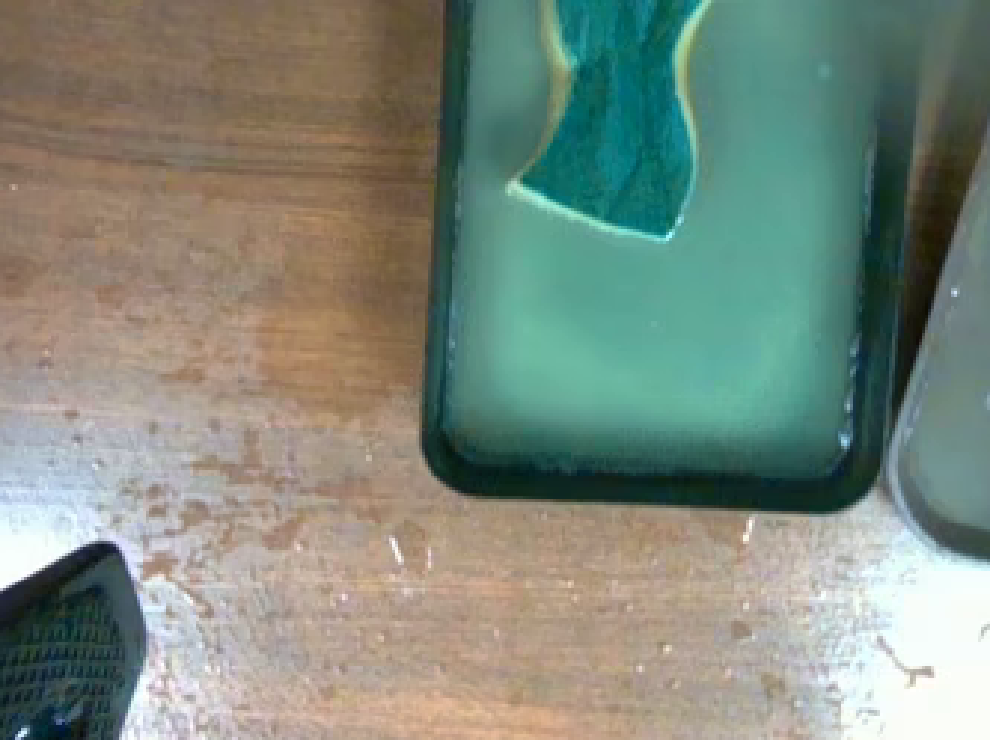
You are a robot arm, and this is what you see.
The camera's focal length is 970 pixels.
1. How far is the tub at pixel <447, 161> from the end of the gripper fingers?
32.6 centimeters
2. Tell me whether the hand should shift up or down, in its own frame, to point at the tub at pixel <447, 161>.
down
